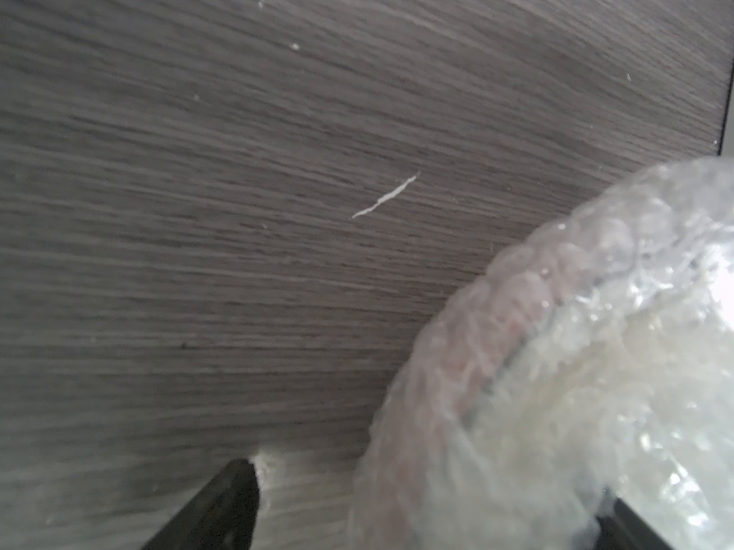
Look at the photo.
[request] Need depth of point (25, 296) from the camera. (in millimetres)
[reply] Maybe 85 millimetres.
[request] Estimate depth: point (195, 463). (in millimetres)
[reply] I'd estimate 101 millimetres.
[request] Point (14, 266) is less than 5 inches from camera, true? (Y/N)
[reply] Y
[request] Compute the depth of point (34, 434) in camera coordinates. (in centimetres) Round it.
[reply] Estimated at 9 centimetres.
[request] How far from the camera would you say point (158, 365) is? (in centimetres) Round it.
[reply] Around 10 centimetres.
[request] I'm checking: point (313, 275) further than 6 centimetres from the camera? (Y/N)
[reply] Y
